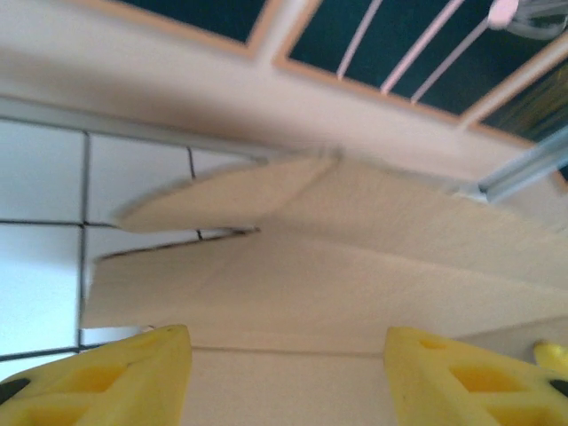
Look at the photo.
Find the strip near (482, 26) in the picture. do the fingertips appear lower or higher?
lower

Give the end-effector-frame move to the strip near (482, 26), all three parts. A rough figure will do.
right by 213 millimeters, then up by 88 millimeters, then forward by 360 millimeters

